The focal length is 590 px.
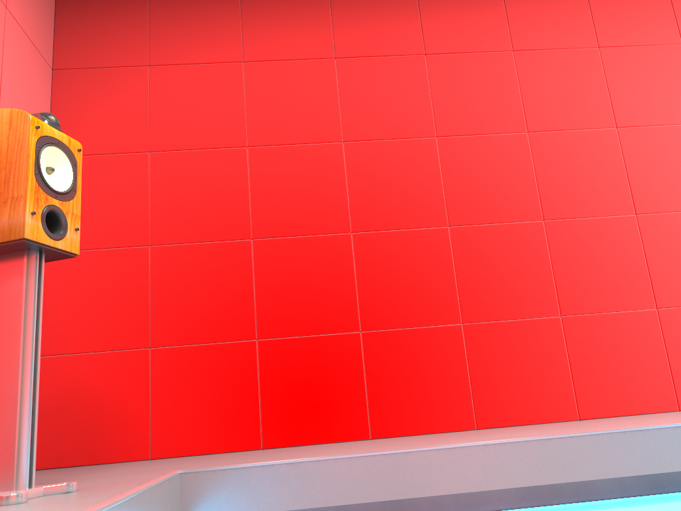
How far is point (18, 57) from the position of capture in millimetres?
2720

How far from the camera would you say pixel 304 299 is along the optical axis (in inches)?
113

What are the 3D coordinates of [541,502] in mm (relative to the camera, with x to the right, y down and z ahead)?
(723, 889, 2127)

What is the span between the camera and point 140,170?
2.99 metres

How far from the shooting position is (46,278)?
9.27 ft

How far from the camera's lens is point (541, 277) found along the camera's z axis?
297 centimetres

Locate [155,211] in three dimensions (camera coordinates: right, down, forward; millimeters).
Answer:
(-921, -217, 2942)

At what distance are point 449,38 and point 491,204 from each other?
3.25 feet

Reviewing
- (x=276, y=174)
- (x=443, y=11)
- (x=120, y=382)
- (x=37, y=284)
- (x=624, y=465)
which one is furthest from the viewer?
(x=443, y=11)

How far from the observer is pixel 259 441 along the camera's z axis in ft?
8.84

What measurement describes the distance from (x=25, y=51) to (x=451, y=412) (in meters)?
2.64

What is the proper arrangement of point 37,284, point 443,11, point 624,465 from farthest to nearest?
point 443,11
point 624,465
point 37,284

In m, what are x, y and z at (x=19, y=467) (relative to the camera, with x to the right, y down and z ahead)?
(-0.80, 0.53, 1.46)

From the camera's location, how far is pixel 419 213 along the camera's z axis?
119 inches

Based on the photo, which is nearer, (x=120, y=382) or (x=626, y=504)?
(x=626, y=504)

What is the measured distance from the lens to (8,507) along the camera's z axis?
1.31 m

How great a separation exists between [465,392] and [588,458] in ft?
2.81

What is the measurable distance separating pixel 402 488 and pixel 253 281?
1.31 meters

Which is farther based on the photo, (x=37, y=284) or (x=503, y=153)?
(x=503, y=153)

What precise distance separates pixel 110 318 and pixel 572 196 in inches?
94.6

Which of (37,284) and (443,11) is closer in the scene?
(37,284)

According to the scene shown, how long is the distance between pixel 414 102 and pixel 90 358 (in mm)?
2083

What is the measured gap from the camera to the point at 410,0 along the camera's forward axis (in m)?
3.35
